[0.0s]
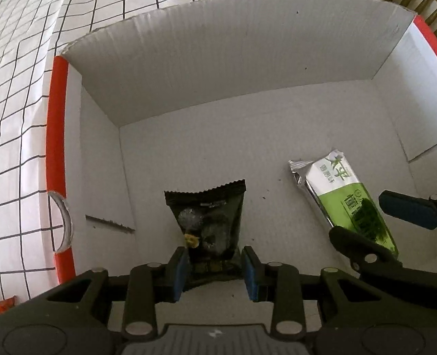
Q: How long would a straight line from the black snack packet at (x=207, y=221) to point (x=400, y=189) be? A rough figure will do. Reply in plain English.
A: About 19 centimeters apart.
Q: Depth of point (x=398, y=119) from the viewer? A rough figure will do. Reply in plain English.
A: Looks like 20 centimeters.
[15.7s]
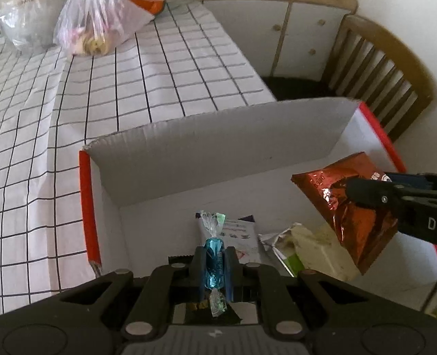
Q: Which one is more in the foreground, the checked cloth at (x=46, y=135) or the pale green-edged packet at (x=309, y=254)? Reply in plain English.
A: The pale green-edged packet, I think.
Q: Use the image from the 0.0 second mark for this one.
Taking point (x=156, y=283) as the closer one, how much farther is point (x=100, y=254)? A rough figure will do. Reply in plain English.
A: Estimated 4 centimeters.
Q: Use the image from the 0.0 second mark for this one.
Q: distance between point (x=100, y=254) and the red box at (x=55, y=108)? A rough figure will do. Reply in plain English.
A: Around 9 centimeters.
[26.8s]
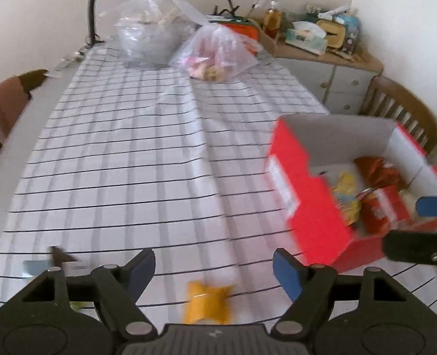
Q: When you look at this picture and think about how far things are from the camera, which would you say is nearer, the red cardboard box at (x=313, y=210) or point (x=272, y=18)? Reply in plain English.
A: The red cardboard box at (x=313, y=210) is closest.
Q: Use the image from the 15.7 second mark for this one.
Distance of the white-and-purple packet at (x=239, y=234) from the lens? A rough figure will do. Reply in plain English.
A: About 24 centimeters.
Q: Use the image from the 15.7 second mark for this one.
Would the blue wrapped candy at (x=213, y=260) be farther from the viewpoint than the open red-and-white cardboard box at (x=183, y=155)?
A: no
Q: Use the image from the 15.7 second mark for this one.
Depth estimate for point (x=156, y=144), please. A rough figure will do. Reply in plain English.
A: The camera is 21 centimeters from point (x=156, y=144).
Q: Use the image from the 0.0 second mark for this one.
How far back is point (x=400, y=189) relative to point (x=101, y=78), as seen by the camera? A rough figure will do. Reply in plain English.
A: Just about 4 centimeters.
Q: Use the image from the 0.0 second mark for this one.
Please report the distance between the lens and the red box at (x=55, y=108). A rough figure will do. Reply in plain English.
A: Close to 12 centimeters.
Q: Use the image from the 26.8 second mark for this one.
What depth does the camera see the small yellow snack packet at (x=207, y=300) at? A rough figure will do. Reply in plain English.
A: Its depth is about 25 centimeters.
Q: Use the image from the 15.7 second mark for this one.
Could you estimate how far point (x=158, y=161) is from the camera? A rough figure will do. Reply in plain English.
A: It's 23 centimeters away.
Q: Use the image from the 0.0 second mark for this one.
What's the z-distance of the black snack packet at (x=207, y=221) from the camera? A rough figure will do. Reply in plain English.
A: I'd say 16 centimeters.
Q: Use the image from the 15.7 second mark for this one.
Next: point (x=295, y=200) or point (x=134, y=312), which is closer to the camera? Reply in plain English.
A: Looks like point (x=134, y=312).
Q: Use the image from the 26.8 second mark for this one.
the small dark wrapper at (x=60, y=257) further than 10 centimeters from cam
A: yes
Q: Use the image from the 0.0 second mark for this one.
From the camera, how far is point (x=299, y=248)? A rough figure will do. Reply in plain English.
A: Close to 19 centimeters.
